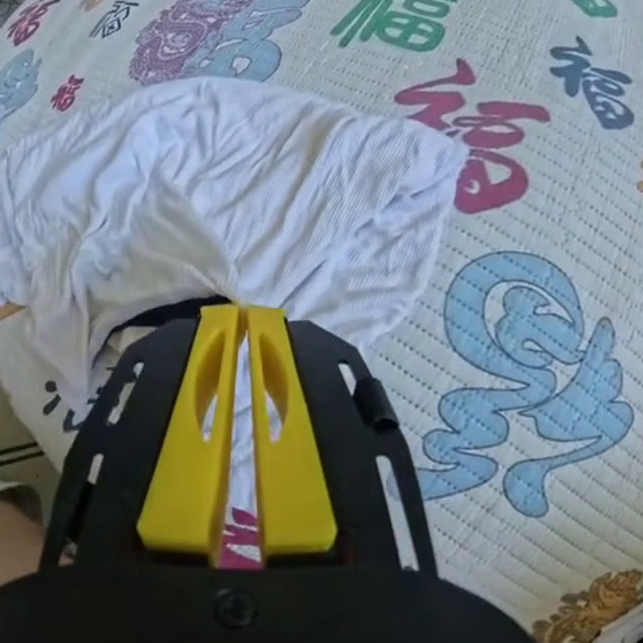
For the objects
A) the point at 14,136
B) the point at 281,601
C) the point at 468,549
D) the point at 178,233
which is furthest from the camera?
the point at 14,136

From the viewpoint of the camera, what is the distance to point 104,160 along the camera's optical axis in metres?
0.31

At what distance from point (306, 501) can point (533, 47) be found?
15.19 inches

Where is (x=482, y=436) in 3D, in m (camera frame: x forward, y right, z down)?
(0.237, 0.109, 0.074)

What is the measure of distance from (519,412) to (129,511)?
24.6 cm

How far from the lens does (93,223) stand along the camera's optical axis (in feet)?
0.99

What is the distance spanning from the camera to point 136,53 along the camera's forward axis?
0.33 meters

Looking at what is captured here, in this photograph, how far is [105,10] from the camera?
1.166ft

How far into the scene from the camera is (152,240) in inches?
11.38

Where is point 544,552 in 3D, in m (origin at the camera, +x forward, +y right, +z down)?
(0.219, 0.166, 0.159)

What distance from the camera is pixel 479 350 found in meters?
0.24

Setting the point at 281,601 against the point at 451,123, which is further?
the point at 451,123

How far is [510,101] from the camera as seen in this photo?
0.26 m

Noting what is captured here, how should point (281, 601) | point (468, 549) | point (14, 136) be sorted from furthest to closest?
point (14, 136), point (468, 549), point (281, 601)

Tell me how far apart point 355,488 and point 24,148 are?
518 mm

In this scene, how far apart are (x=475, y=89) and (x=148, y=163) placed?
11.39 inches

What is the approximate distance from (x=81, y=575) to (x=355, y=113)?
1.038 feet

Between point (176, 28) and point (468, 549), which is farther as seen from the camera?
point (176, 28)

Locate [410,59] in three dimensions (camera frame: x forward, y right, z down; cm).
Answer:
(27.6, 8.5, -21.8)

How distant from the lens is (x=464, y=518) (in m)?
0.23

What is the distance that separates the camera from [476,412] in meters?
0.24

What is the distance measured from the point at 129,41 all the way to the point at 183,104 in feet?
0.53
